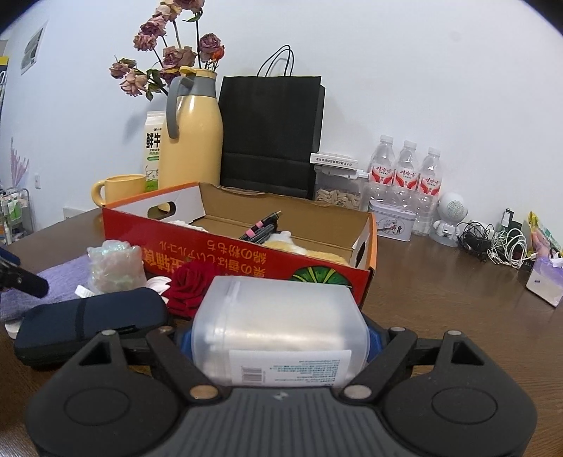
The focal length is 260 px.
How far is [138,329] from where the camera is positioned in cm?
16.0

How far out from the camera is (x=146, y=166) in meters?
0.574

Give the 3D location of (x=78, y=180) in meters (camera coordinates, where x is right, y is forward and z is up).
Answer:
(-0.934, 0.896, 0.341)

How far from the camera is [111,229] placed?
28.2 cm

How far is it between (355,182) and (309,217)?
16.1 cm

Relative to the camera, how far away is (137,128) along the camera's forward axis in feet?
2.429

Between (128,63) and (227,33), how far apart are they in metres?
0.304

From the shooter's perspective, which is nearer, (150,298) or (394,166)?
(150,298)

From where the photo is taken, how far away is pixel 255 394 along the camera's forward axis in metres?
0.055

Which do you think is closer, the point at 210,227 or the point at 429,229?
the point at 210,227

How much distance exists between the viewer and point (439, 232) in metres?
0.581

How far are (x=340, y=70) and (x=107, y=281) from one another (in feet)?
2.238

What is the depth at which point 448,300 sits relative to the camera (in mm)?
307

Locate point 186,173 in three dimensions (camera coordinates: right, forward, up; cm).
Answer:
(-19.0, 47.6, 16.0)

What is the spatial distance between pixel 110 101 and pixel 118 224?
0.862 m

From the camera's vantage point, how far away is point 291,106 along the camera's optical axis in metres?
0.510

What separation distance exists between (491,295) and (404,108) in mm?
490

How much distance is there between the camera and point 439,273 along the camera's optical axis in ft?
1.291

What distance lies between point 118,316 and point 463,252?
26.33 inches

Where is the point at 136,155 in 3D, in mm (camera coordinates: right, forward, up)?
(-519, 778, 352)

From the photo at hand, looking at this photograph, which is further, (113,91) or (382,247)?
(113,91)

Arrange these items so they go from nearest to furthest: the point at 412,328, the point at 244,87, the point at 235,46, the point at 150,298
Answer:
1. the point at 150,298
2. the point at 412,328
3. the point at 244,87
4. the point at 235,46

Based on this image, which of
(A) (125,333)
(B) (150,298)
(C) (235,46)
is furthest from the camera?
(C) (235,46)
